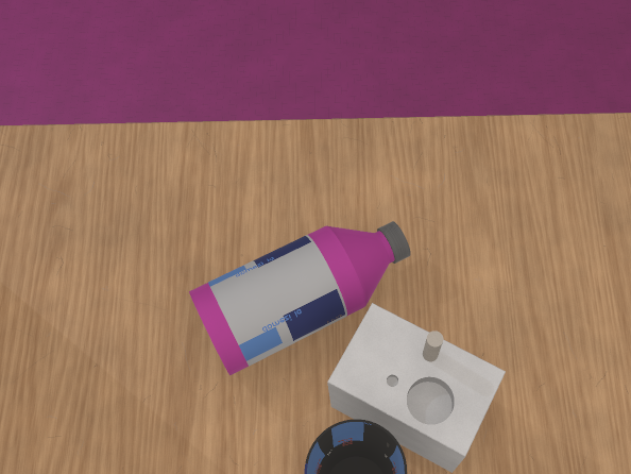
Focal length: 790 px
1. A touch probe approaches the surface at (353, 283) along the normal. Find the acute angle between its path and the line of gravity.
About 43 deg.
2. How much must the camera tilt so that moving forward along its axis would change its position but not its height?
About 66 deg.
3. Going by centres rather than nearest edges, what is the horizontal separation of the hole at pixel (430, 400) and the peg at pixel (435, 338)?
About 3.1 cm.
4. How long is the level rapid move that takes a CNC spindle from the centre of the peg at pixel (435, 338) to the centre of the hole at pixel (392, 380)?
About 3.1 cm.
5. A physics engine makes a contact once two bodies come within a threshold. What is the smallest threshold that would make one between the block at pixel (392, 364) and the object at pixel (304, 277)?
About 1.4 cm.
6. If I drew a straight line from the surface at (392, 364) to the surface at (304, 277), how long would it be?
About 9.0 cm.
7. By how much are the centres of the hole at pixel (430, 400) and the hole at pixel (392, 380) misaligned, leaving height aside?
About 2.8 cm.
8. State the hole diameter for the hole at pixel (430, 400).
About 3.1 cm.
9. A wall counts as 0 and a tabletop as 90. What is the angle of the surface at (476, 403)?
About 90 deg.
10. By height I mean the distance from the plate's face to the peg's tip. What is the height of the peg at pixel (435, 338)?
About 3.5 cm.
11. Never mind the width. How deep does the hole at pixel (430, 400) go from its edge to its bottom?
About 1.3 cm.
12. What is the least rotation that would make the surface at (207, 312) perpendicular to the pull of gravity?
About 3 deg.
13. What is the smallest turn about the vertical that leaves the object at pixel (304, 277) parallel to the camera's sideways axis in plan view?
About 27 deg.
